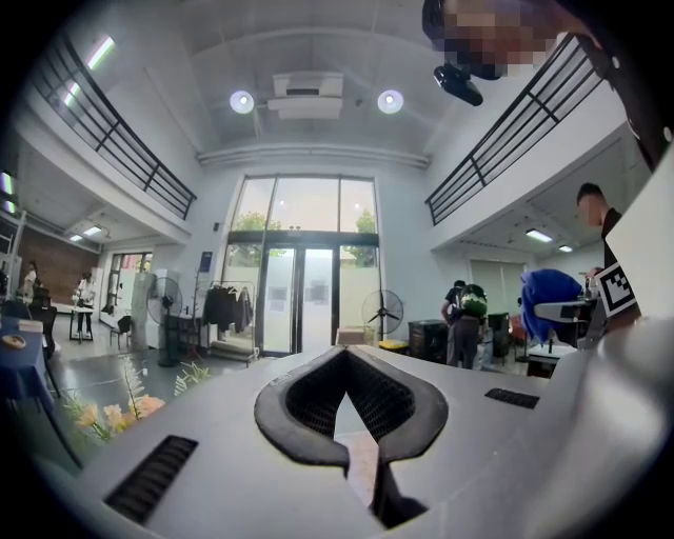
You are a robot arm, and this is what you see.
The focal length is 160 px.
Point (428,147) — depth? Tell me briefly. Somewhere near 3.27 meters.
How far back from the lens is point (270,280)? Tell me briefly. 3.19 meters from the camera.
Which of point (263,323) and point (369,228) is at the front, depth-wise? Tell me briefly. point (263,323)
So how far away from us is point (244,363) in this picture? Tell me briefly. 2.38 meters.
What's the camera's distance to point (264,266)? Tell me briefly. Around 3.23 meters.
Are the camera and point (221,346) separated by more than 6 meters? No
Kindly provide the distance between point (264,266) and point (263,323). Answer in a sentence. They're about 1.19 meters apart.
